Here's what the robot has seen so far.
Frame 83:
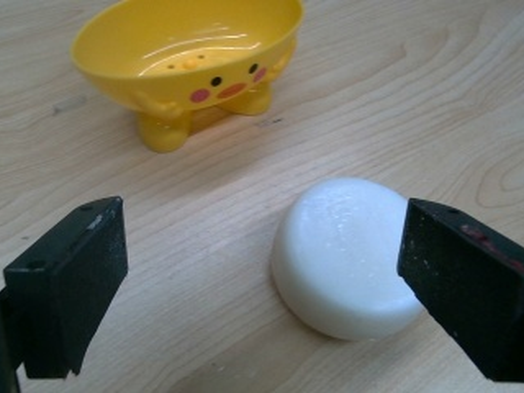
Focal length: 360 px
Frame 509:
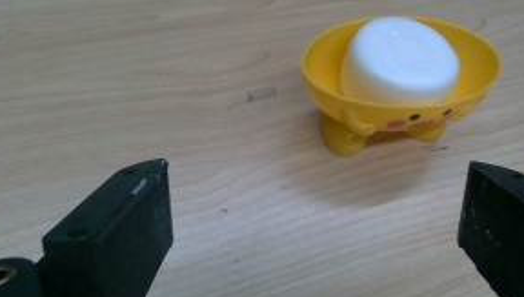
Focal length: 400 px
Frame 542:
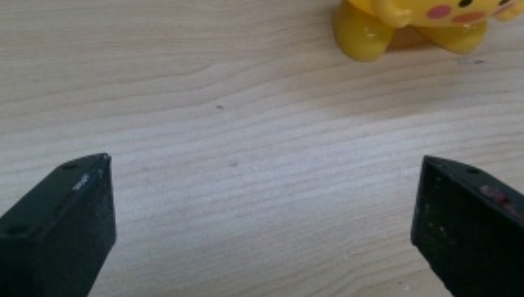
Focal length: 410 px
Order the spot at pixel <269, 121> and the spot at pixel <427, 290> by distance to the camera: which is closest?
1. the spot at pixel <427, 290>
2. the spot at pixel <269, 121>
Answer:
1. the spot at pixel <427, 290>
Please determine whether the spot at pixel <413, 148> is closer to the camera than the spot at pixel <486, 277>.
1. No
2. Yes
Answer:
1. No
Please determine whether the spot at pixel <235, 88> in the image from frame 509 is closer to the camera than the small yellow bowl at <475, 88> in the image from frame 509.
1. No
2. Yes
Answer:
1. No
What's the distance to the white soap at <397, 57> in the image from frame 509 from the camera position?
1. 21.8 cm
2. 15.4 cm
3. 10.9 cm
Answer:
1. 21.8 cm
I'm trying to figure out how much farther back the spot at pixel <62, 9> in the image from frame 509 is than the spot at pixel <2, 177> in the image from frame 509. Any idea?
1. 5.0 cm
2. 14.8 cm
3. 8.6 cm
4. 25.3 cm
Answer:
3. 8.6 cm
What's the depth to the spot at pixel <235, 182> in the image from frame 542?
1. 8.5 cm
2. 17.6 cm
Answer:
2. 17.6 cm
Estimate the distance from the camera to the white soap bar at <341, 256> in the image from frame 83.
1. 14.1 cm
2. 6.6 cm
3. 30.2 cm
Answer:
1. 14.1 cm
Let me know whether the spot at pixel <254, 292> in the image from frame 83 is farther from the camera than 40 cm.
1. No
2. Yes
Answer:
1. No
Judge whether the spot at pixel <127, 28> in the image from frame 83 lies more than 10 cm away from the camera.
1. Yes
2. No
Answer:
1. Yes
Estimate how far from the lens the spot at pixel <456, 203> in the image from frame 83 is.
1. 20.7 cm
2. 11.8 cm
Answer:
1. 20.7 cm
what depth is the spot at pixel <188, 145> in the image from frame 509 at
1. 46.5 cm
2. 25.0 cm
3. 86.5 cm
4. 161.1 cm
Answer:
2. 25.0 cm
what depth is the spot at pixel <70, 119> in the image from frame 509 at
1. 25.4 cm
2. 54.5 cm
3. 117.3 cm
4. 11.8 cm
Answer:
1. 25.4 cm
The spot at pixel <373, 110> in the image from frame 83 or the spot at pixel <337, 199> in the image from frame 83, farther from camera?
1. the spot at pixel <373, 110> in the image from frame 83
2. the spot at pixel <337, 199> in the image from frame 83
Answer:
1. the spot at pixel <373, 110> in the image from frame 83
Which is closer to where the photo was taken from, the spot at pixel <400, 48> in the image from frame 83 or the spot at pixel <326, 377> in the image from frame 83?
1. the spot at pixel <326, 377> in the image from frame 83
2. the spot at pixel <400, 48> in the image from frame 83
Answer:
1. the spot at pixel <326, 377> in the image from frame 83
